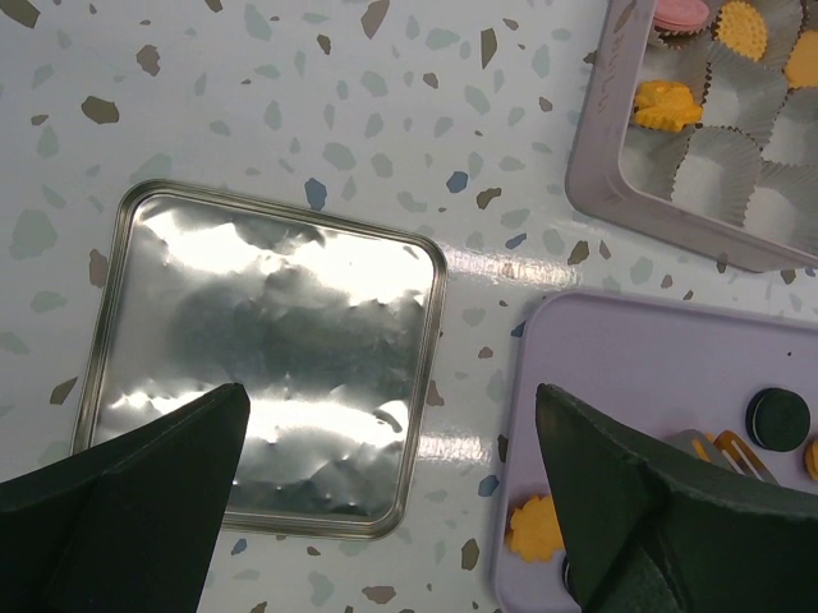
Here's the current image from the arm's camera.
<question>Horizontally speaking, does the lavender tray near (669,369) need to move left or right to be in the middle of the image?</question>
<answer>Left.</answer>
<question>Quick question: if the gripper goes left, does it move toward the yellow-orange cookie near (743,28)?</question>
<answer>No.</answer>
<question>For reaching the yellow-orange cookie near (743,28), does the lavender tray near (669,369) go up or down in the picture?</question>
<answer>Up.</answer>
